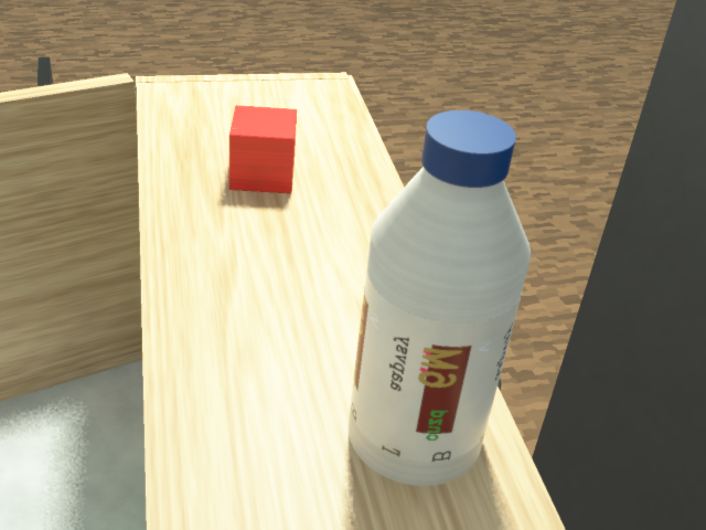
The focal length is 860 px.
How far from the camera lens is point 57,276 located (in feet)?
2.28

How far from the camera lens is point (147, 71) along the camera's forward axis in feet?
9.20

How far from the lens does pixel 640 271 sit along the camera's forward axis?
1.05 m

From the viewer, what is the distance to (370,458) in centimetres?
36.0

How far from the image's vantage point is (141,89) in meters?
0.62

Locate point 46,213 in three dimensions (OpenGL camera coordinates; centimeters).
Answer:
(-23.5, 3.9, -65.7)

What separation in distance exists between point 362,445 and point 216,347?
9.3 centimetres

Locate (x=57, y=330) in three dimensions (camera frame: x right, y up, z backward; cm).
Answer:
(-25.0, -5.6, -72.5)

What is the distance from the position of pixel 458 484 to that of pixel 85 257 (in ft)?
1.44

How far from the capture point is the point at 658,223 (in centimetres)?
101.2

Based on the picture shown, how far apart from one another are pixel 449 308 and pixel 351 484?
98 millimetres

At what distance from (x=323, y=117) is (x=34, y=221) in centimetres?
23.9

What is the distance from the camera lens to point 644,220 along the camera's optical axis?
1036 mm

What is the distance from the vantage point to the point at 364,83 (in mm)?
2861

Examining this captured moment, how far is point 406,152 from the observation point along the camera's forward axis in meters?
2.51

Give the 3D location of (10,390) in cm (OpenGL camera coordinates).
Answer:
(-29.5, -10.8, -73.5)
